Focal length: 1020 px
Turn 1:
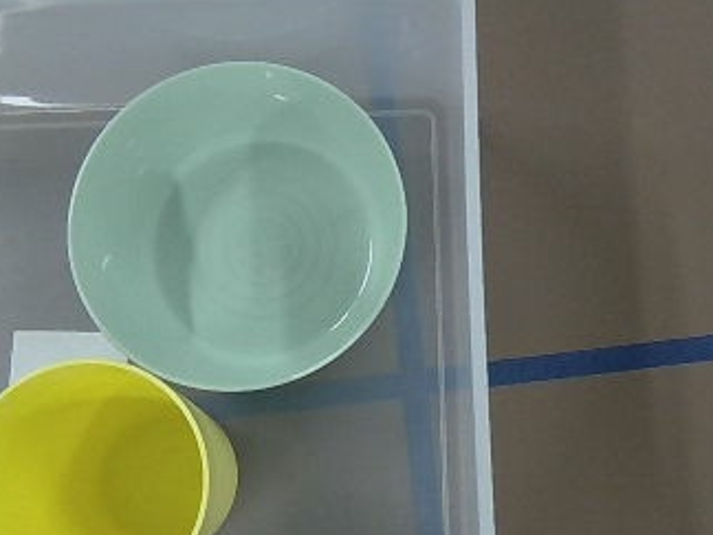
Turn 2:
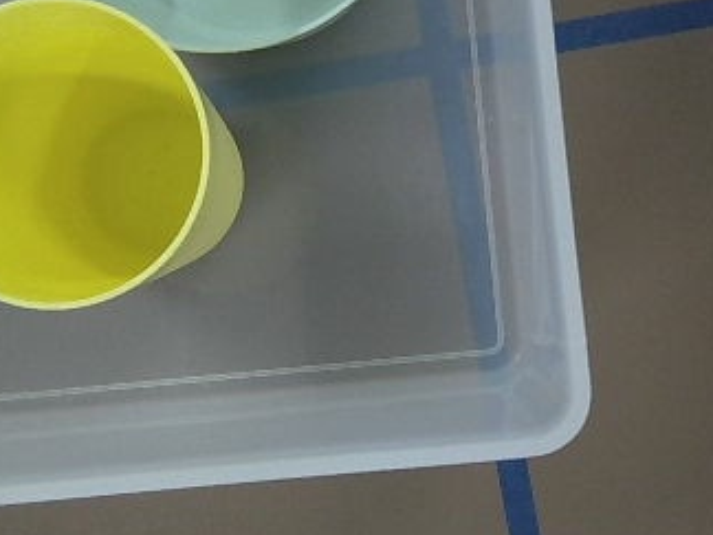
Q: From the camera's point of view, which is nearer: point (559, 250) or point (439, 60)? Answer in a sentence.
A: In this photo, of point (559, 250) and point (439, 60), the one closer to the camera is point (559, 250).
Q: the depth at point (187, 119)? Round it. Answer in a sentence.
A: Relative to the camera, point (187, 119) sits at a depth of 34 cm.
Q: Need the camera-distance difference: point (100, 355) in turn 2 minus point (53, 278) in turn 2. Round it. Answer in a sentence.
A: The depth of point (100, 355) in turn 2 exceeds that of point (53, 278) in turn 2 by 5 cm.
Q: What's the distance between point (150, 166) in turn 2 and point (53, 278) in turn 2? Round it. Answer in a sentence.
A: Point (150, 166) in turn 2 and point (53, 278) in turn 2 are 6 cm apart.
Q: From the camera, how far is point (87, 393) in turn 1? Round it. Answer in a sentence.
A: The distance between the lens and point (87, 393) in turn 1 is 36 cm.
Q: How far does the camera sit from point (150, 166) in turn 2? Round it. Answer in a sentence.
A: Point (150, 166) in turn 2 appears at a camera distance of 34 cm.
